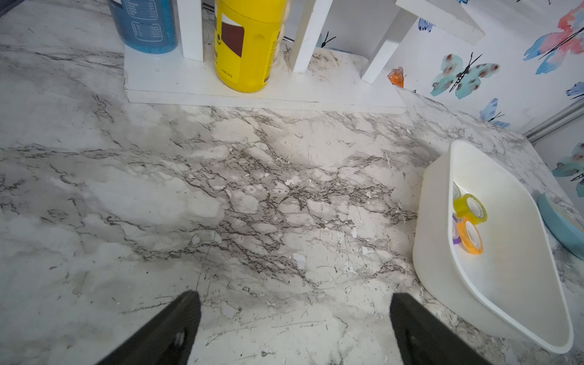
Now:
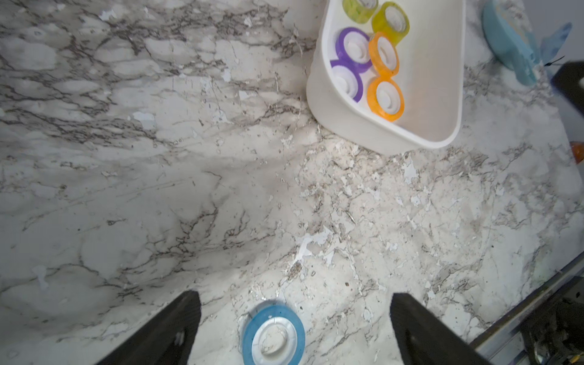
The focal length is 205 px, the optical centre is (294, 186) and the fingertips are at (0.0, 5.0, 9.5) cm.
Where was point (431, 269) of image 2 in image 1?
out of view
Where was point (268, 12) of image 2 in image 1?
[381, 189]
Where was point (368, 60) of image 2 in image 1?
[458, 237]
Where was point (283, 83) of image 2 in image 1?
[393, 244]
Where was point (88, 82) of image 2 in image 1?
[271, 226]
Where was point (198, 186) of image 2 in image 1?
[329, 331]
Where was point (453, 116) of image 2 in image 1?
[561, 317]
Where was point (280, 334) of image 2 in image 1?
out of view
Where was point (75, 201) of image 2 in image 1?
[244, 325]
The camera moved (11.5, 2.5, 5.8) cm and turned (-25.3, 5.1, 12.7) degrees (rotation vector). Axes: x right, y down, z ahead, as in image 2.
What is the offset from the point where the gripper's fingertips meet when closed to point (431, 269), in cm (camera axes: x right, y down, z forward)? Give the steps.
In image 1: out of view, so can't triangulate
Depth by eye ~ 24.9 cm
Right of the camera ~ 16.6 cm
Down from the camera ~ 9.5 cm
From the fingertips = (right, down, depth) - fingertips = (16.6, 9.5, 24.9) - (0.0, 5.0, 9.5) = (16.6, 4.5, 15.4) cm
Between the fingers? no
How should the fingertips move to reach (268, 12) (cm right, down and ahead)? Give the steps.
In image 1: (381, 189)
Lens distortion: small
Without the rotation = (381, 189) rotated by (25.3, -5.1, -12.7) degrees = (357, 75)
Parallax in x = 357 - 268 = 89 px
Pixels from centre = 357 - 294 = 63 px
Depth = (focal length * move right - pixels from centre * move ahead) / parallax = (205 * 11.5 - 63 * 5.8) / 89 = (2357.5 - 365.4) / 89 = 1992.1 / 89 = 22.4 cm
Right of the camera ~ -2.9 cm
Down from the camera ~ -17.7 cm
From the fingertips = (right, down, depth) - fingertips = (-2.9, -17.7, 22.4) - (0.0, 5.0, 9.5) = (-2.9, -22.7, 12.9) cm
Between the fingers? no
